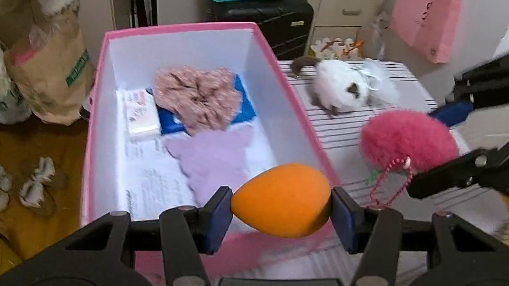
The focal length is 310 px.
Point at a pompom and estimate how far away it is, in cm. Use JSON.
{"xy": [396, 135], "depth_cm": 17.2}
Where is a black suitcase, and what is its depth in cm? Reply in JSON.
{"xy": [283, 18], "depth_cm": 100.2}
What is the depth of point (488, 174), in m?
0.14
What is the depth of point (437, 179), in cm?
16.0
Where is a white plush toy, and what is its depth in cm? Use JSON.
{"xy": [343, 88], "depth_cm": 43.8}
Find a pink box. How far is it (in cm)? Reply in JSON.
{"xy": [132, 54], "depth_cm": 37.6}
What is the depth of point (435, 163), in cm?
16.5
